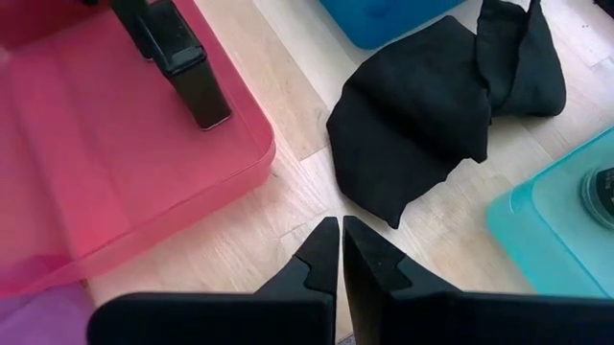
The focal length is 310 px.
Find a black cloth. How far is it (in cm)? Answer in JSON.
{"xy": [451, 78], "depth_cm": 22.6}
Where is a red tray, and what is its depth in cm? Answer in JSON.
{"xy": [116, 172], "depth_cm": 25.7}
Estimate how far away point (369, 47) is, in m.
0.29
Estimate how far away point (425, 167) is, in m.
0.23
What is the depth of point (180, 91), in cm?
21.2
